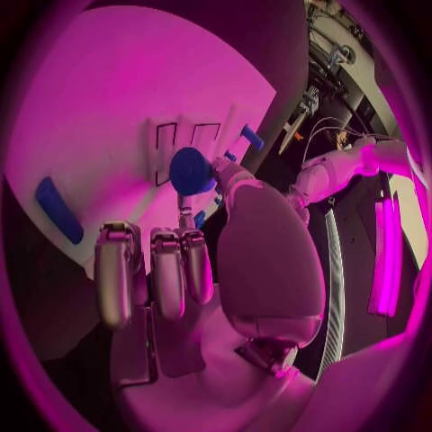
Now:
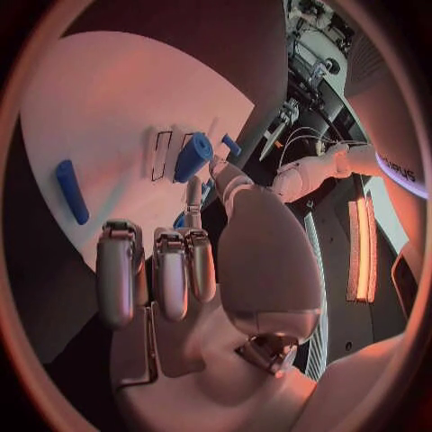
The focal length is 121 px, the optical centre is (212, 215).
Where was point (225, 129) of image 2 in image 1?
[245, 118]
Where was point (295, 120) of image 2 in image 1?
[315, 110]
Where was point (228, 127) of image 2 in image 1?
[248, 116]
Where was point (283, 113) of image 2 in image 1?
[303, 103]
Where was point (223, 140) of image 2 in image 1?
[243, 132]
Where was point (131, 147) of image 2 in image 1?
[126, 147]
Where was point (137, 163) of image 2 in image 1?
[136, 165]
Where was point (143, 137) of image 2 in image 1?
[140, 133]
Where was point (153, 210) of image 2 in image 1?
[163, 214]
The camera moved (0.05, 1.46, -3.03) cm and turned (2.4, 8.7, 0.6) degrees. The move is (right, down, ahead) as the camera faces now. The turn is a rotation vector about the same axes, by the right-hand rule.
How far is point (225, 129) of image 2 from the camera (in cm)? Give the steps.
Same point in image 1: (245, 118)
Lens distortion: too large to triangulate
Estimated depth ≈ 22.5 cm
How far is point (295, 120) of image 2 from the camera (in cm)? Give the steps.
Same point in image 1: (315, 110)
Lens distortion: too large to triangulate
Estimated depth ≈ 109.5 cm
